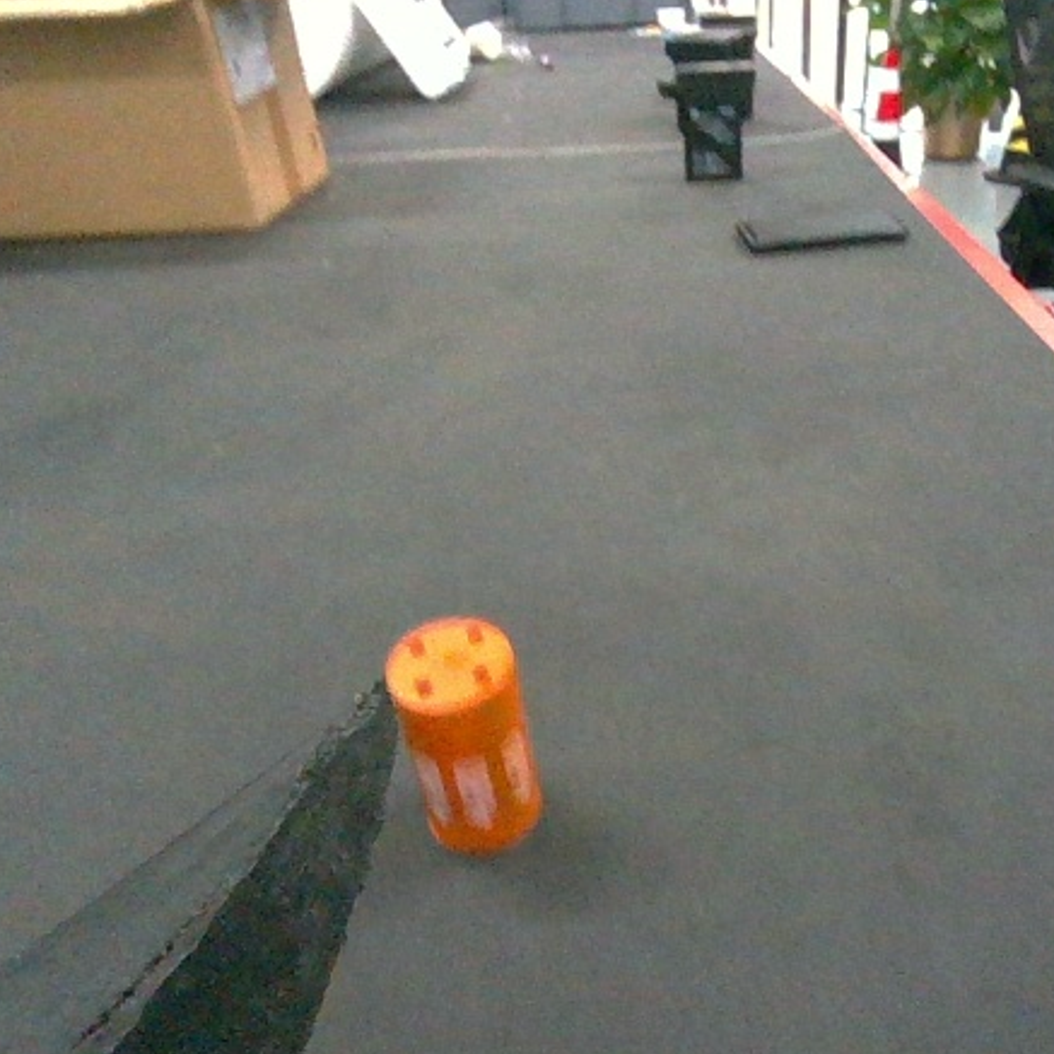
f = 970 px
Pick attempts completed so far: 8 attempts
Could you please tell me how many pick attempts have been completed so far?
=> So far, 8 pick attempts have been completed.
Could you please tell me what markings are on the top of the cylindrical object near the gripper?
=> Four small, darker square-like marks
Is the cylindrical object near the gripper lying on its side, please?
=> No, it's standing upright.
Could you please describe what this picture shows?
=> A dark gripper finger reaches toward an orange cylindrical object on a dark grey surface, with a cardboard box, some black items and a potted plant in the background.
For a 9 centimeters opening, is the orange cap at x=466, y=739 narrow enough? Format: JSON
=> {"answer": true}
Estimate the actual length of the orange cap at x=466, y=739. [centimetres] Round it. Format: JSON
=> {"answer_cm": 9}
